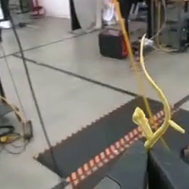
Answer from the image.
Q: the camera and the surface at (80,118) more than 4 feet apart? Return a boolean.
A: true
Q: How far away from the viewer does the surface at (86,56) sit, in feet?
A: about 15.9 feet
Q: how far away is the surface at (41,12) from the camera in this shot
Answer in feet.
A: about 22.5 feet
Q: what is distance between the surface at (41,12) and the surface at (80,118)
Answer in feet.
A: about 15.3 feet
Q: The surface at (76,110) — depth, in feet?
A: about 10.2 feet
